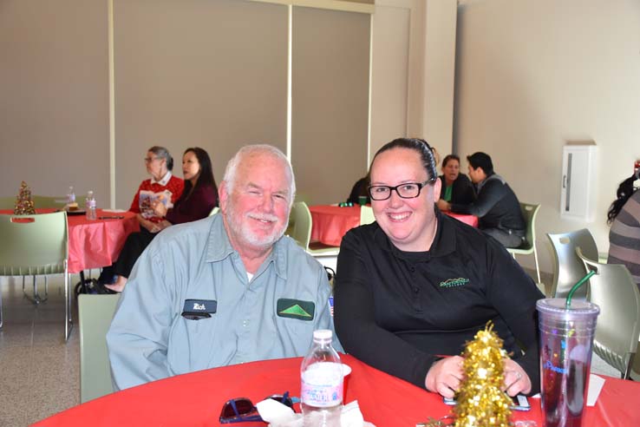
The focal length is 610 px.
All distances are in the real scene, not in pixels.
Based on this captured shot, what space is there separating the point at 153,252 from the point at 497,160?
7.07 meters

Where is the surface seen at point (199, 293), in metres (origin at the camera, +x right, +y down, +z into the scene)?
(-0.39, 0.26, 1.95)

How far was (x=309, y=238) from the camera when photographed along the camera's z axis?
5918 millimetres

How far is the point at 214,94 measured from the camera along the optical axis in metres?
8.43

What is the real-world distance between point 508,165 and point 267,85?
139 inches

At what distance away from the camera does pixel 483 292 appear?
1969mm

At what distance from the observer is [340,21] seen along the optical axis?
9.15 m

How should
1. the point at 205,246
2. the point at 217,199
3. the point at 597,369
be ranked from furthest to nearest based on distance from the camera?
the point at 217,199 > the point at 597,369 > the point at 205,246

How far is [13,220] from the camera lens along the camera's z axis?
17.5 feet

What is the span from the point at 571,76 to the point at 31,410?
6.52 meters

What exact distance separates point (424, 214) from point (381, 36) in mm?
7902

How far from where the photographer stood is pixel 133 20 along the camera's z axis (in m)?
7.91

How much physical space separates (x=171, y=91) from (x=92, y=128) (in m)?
1.12

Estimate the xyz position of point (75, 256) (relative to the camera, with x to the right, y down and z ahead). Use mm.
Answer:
(-2022, 356, 5070)

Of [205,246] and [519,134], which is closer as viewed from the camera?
[205,246]

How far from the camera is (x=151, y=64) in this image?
803 cm

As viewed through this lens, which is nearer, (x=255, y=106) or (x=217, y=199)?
(x=217, y=199)

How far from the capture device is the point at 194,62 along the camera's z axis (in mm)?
8281

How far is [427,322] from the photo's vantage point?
1.89 m

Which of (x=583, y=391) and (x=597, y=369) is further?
(x=597, y=369)

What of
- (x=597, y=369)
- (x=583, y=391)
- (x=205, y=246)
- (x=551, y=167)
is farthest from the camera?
(x=551, y=167)

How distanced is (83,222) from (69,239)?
0.72 feet

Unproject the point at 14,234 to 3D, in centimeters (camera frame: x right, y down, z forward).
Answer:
(-239, 17, 479)
